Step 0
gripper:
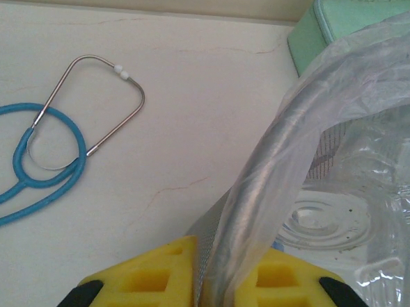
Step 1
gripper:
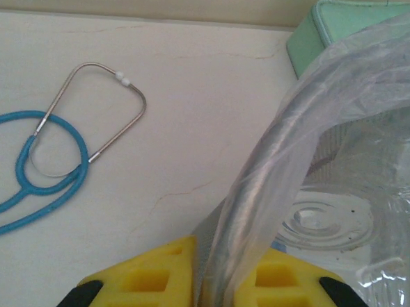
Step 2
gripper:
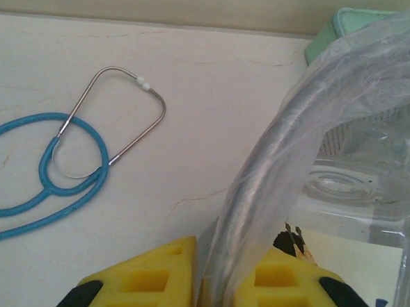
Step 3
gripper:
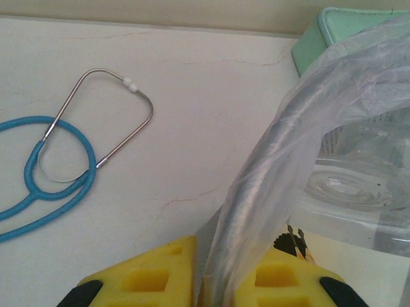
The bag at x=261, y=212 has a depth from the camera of 0.076m.
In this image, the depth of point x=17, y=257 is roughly 0.288m.
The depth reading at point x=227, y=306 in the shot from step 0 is 0.064m.
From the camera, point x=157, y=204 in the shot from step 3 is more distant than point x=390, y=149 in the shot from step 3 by 0.135m.
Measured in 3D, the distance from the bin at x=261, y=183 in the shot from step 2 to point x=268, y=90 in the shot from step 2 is 0.401m.
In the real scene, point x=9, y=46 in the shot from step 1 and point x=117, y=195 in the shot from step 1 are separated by 0.257m, point to point.
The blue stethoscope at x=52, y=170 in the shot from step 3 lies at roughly 0.327m from the camera.
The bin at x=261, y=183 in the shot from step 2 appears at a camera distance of 0.076m.
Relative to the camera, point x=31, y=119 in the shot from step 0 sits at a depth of 0.336m.
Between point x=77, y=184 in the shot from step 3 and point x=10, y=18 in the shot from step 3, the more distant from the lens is point x=10, y=18 in the shot from step 3.
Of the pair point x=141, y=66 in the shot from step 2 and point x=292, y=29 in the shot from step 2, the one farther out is point x=292, y=29 in the shot from step 2.
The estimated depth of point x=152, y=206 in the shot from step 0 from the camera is 0.339m.
